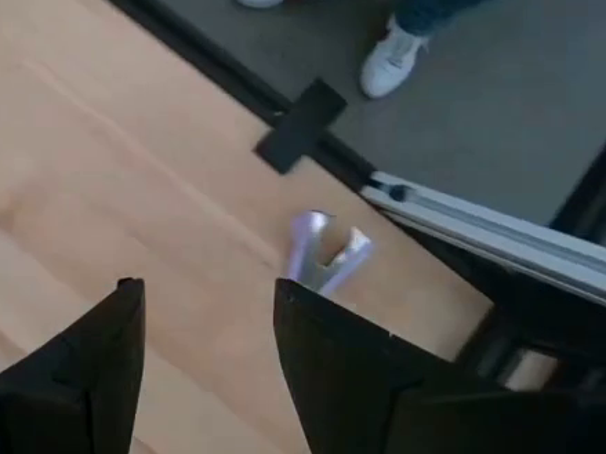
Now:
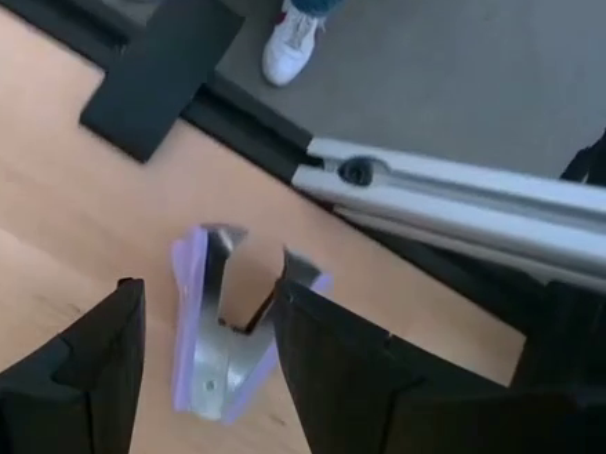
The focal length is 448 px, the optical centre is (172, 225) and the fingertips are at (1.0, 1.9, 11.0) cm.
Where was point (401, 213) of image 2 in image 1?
[423, 220]
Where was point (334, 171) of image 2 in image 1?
[385, 191]
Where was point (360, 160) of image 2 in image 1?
[401, 187]
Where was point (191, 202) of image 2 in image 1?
[305, 197]
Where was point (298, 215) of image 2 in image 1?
[362, 211]
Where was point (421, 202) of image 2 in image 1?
[431, 214]
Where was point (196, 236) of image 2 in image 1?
[309, 215]
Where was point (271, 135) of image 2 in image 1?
[352, 166]
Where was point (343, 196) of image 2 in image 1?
[388, 205]
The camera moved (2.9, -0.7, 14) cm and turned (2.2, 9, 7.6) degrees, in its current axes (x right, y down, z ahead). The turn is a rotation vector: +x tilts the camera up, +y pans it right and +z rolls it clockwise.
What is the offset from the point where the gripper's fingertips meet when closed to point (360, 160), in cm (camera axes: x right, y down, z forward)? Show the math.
In image 1: (401, 187)
Lens distortion: small
Corrected for the turn = (401, 187) rotated by (-2.2, -9, -7.6) degrees = (312, 183)
Shift in x = 312 - 360 = -48 px
Pixels from centre = 312 - 172 = 140 px
Depth = (focal length × move right - pixels from centre × move ahead) / shift = (448 × 2.9 - 140 × 14) / (-48) = (1299.2 - 1960) / (-48) = -660.8 / (-48) = 13.8 cm
Right of the camera = (x - centre x) × depth / focal length = (360 - 172) × 13.8 / 448 = 5.8 cm
Down from the camera = (y - centre y) × depth / focal length = (160 - 225) × 13.8 / 448 = -2.0 cm
Offset = (right, down, depth) - fingertips = (5.8, -2.0, 13.8) - (1.0, 1.9, 11.0) = (4.8, -3.9, 2.8) cm
Between the fingers? no
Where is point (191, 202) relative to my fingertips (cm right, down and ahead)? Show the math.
In image 1: (305, 197)
Lens distortion: small
Corrected for the turn = (305, 197) rotated by (-2.2, -9, -7.6) degrees = (228, 203)
Shift in x = 228 - 191 = 37 px
Pixels from centre = 228 - 172 = 56 px
Depth = (focal length × move right - pixels from centre × move ahead) / shift = (448 × 2.9 - 56 × 14) / 37 = (1299.2 - 784) / 37 = 515.2 / 37 = 13.9 cm
Right of the camera = (x - centre x) × depth / focal length = (191 - 172) × 13.9 / 448 = 0.6 cm
Down from the camera = (y - centre y) × depth / focal length = (202 - 225) × 13.9 / 448 = -0.7 cm
Offset = (right, down, depth) - fingertips = (0.6, -0.7, 13.9) - (1.0, 1.9, 11.0) = (-0.4, -2.6, 2.9) cm
Between the fingers? no
